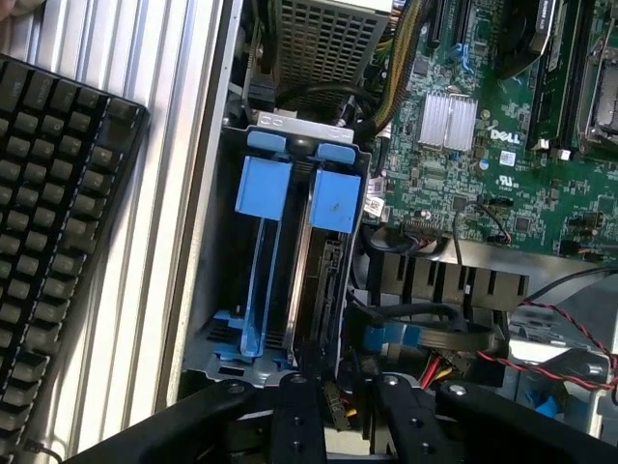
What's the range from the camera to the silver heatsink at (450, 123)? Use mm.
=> 312 mm
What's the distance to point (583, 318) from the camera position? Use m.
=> 0.271 m
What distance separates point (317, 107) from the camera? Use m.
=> 0.301 m
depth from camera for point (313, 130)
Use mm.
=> 175 mm
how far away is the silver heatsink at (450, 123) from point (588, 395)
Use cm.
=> 21.5 cm
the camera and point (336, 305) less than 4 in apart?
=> No
